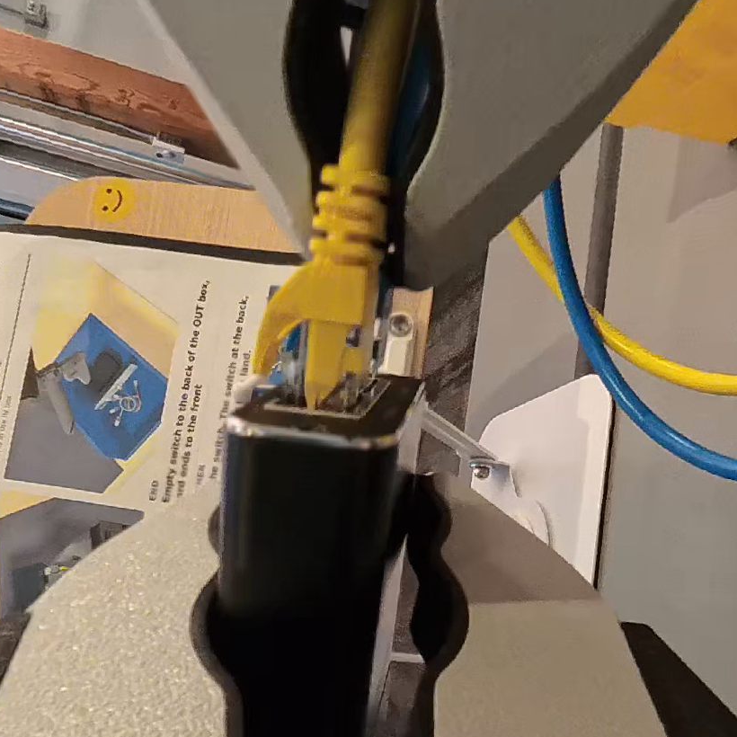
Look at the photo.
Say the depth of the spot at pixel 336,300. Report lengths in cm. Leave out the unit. 9.4
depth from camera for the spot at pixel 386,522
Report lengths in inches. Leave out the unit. 3.4
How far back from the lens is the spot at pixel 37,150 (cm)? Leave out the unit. 476.2
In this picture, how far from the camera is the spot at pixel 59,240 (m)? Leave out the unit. 0.421
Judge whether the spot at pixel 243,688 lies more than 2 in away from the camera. yes
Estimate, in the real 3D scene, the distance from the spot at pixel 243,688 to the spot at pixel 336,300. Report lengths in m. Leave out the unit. 0.051
